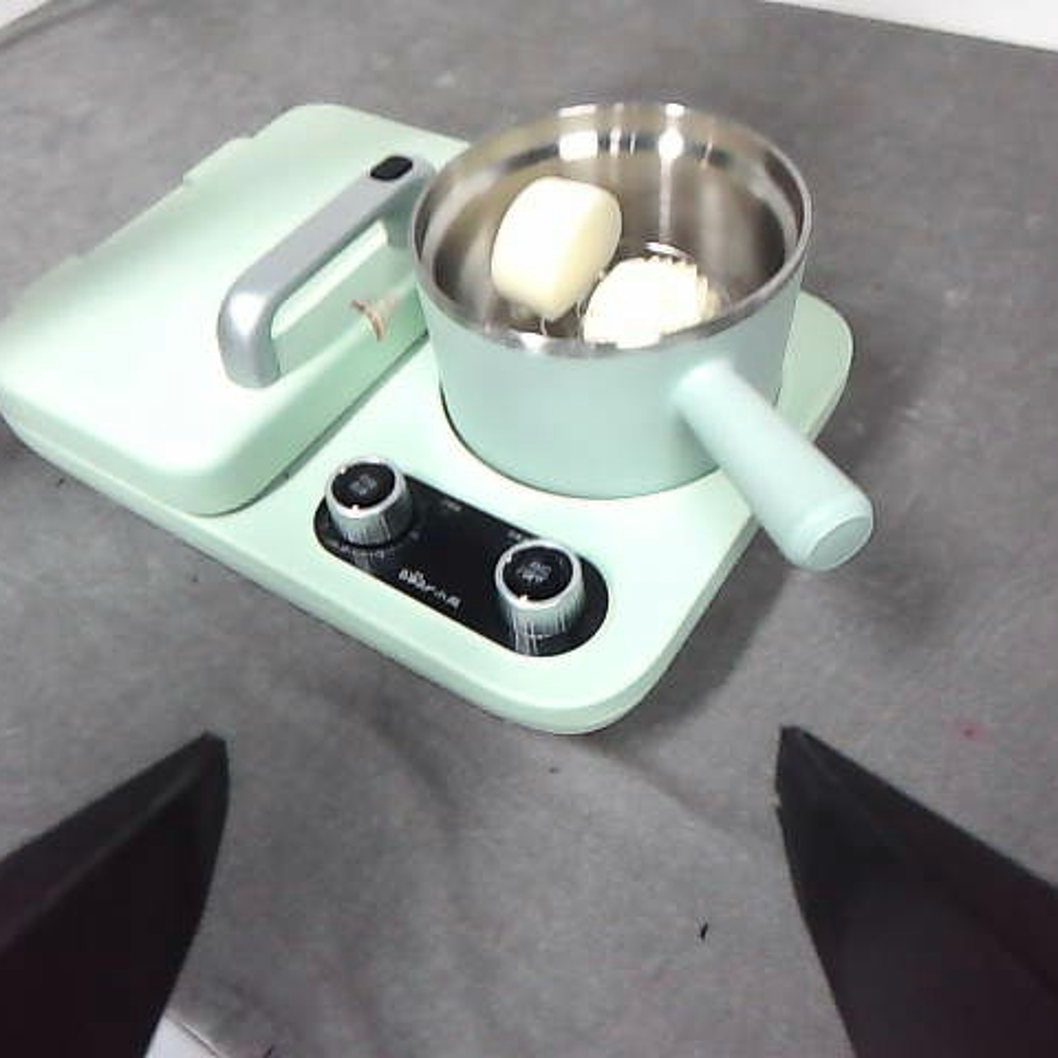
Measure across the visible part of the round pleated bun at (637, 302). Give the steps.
Actual size ≈ 5.6 cm
Edges: (582, 326), (702, 275)
Size in the image = √((702 - 582)² + (326 - 275)²) = 130 px
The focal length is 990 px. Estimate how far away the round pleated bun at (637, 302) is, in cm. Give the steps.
Distance = focal length · actual size / size in the image = 990 · 5.6 / 130 = 42.6 cm
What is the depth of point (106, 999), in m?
0.093
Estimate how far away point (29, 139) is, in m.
0.753
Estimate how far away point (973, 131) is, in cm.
63.3
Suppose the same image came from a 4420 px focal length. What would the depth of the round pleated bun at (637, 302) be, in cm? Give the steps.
Distance = focal length · actual size / size in the image = 4420 · 5.6 / 130 = 190.4 cm
